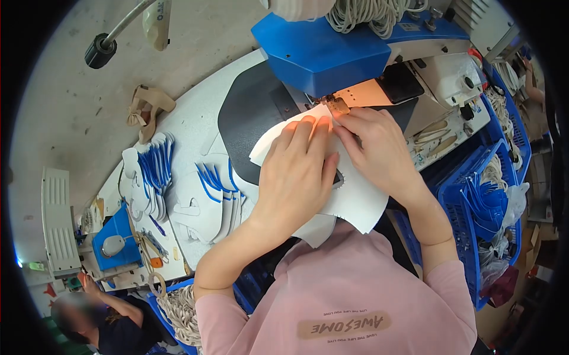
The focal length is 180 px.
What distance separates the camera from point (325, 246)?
1.291ft

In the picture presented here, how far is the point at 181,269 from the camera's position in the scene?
0.467 meters

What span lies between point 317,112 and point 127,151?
1.830 ft

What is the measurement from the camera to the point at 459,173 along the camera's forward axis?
0.448 meters

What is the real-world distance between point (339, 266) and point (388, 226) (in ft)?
1.132

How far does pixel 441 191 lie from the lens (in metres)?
0.459

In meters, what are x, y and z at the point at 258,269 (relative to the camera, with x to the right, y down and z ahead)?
(-0.135, 0.394, 0.780)

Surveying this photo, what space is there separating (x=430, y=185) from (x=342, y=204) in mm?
588

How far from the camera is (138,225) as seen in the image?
0.515 m

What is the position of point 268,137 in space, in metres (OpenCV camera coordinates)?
(-0.026, -0.064, 0.235)

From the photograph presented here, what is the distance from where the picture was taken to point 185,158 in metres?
0.469

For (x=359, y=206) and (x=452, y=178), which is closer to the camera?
(x=359, y=206)

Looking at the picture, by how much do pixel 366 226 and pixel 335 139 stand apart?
0.398ft

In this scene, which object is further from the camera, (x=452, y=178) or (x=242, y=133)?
(x=452, y=178)

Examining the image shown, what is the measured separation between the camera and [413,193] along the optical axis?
17.9 centimetres

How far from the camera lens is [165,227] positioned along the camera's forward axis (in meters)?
0.482

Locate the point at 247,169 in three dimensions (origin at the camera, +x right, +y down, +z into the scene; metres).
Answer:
(-0.055, -0.022, 0.247)

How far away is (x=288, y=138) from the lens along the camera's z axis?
0.196m

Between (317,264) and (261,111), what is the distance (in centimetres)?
29.1

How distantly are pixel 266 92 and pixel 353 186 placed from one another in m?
0.185

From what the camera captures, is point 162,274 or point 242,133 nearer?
point 242,133
